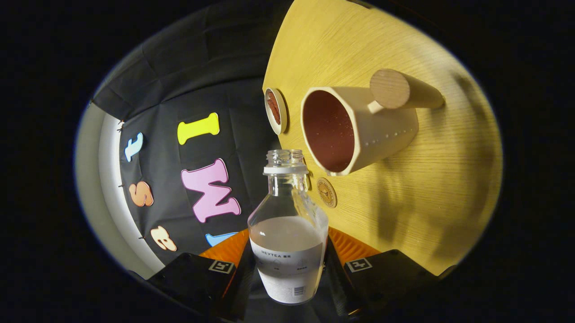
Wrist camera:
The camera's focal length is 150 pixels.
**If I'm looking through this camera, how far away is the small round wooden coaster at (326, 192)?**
Approx. 41.4 centimeters.

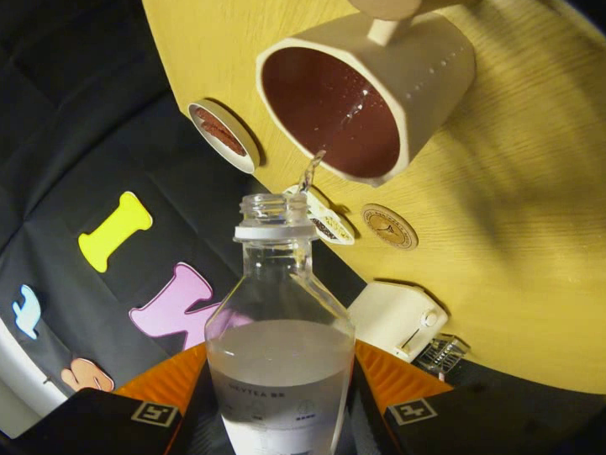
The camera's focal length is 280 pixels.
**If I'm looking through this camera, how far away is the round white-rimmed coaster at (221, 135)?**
Approx. 57.7 centimeters.

